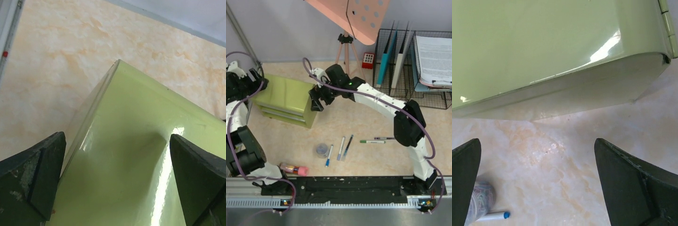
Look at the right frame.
Is the white pen at (x=495, y=216) sitting left or right of the fingertips?
A) right
B) left
Answer: B)
